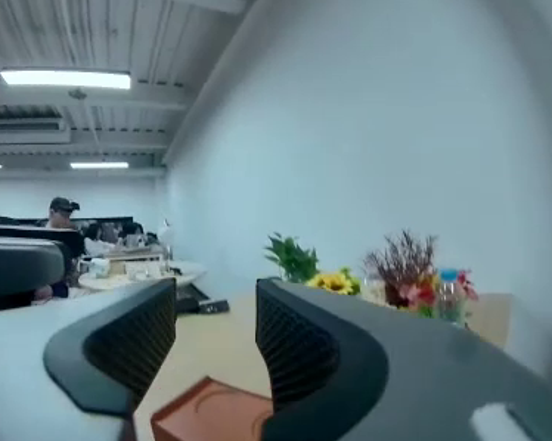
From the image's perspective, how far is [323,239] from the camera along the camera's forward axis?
1.29 meters

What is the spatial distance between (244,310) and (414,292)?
2.107ft

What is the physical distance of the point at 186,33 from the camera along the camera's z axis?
1.62 metres

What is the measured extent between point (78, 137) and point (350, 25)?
4.36 meters

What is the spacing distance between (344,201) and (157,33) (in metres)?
2.34

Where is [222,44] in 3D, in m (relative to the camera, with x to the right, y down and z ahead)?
(-0.438, -1.649, 1.639)

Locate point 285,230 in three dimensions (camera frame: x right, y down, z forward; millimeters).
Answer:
(65, 70, 1543)

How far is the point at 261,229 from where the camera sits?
175.7 centimetres

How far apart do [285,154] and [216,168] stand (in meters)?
1.09

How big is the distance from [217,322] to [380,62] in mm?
1268

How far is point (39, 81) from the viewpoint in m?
0.95

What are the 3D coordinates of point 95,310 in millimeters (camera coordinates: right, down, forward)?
(-62, 37, 64)

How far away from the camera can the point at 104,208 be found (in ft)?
12.09

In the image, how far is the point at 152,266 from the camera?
1.57m

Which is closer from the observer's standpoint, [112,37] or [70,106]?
[112,37]

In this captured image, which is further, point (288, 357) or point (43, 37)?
point (43, 37)

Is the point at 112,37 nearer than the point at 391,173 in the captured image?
No

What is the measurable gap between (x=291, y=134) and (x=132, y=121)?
3.30m

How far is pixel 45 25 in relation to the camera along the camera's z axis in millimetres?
803

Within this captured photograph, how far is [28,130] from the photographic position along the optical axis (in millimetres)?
1801

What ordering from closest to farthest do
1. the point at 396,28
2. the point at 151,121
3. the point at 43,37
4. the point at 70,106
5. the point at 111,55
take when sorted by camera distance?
the point at 396,28, the point at 43,37, the point at 111,55, the point at 70,106, the point at 151,121

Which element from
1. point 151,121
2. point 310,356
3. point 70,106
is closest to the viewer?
point 310,356

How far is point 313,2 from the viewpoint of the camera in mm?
958
